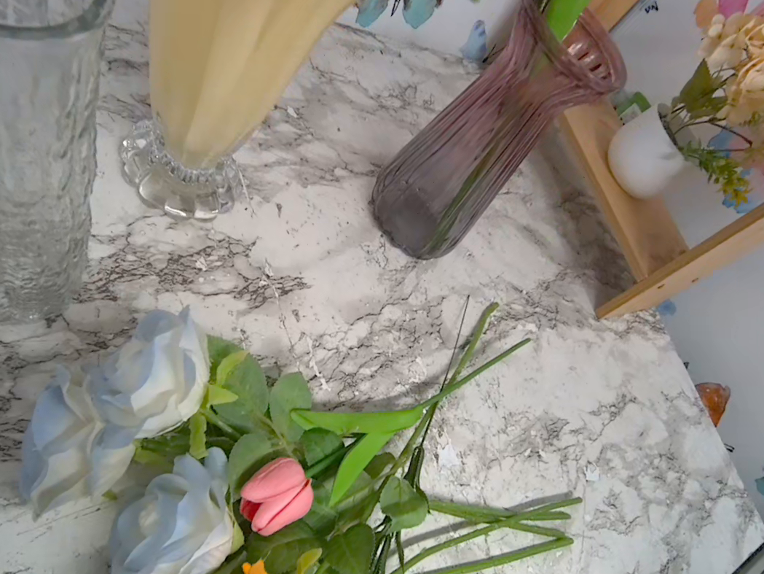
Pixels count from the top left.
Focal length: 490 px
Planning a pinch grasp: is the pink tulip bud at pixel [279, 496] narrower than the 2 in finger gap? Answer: yes
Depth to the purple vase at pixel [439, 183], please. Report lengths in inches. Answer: 16.1 in
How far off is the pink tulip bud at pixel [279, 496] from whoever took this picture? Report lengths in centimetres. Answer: 26.6 cm
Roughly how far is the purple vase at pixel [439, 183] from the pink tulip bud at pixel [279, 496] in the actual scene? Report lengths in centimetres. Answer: 27.2 cm
